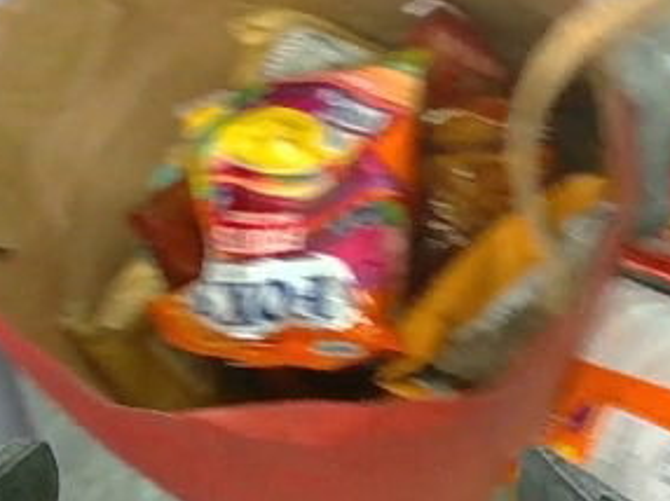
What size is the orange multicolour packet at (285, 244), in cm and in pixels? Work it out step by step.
Actual size ≈ 13.3 cm
Edge pixels: (270, 366), (306, 75)
Size in the image = √((306 − 270)² + (366 − 75)²) = 293 px
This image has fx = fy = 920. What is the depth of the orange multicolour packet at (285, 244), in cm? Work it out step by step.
Depth = focal length × actual size / size in the image = 920 × 13.3 / 293 = 41.8 cm
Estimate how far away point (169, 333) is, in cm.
43.2
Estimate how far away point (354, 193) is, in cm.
39.7
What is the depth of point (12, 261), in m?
0.422
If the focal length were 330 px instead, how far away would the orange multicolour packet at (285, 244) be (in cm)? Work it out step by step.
Depth = focal length × actual size / size in the image = 330 × 13.3 / 293 = 15.0 cm
